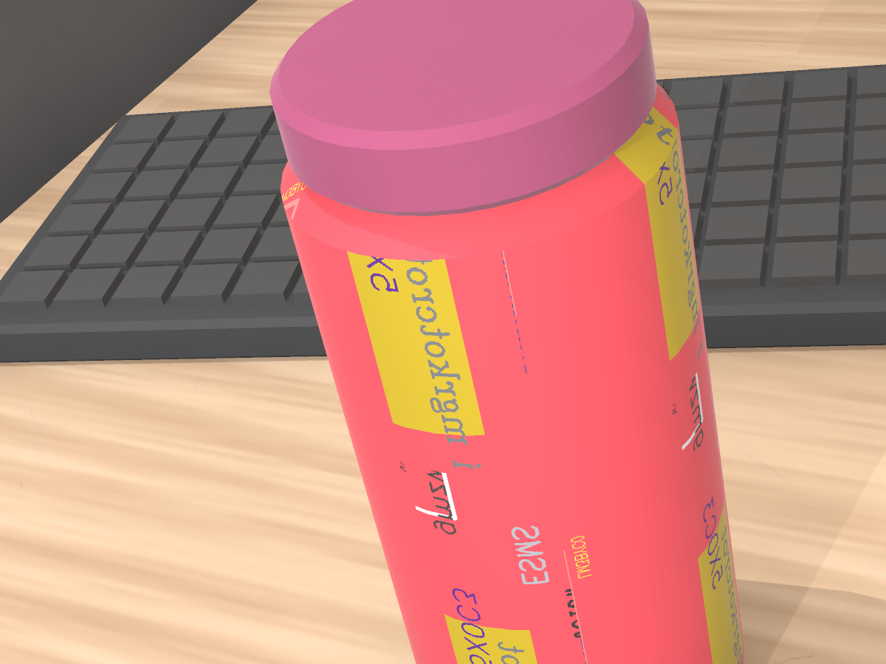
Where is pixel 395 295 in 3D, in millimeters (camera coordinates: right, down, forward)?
(-7, -6, 261)

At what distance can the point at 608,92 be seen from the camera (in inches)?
9.89

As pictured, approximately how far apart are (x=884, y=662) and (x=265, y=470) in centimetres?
16.8

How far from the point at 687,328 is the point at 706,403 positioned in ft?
0.070

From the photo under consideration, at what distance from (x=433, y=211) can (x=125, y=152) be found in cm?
32.9

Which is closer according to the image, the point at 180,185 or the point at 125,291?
the point at 125,291

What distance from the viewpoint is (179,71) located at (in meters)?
0.647

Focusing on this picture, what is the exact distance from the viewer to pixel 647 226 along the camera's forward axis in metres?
0.264

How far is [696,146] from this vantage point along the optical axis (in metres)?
0.492

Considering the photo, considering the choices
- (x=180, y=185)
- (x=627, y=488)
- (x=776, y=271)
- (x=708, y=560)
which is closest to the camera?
(x=627, y=488)

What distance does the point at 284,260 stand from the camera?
48.7 cm

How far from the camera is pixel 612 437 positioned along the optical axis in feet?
0.911

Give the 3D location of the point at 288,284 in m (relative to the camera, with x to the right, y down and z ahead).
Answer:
(-0.044, -0.014, 0.474)

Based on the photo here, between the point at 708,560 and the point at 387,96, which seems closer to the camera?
the point at 387,96

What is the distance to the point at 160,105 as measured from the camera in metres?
0.625

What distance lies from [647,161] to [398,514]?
0.263 feet

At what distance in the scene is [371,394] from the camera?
11.03 inches

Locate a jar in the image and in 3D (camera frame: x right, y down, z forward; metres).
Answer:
[514,325], at (0.011, -0.001, 0.260)
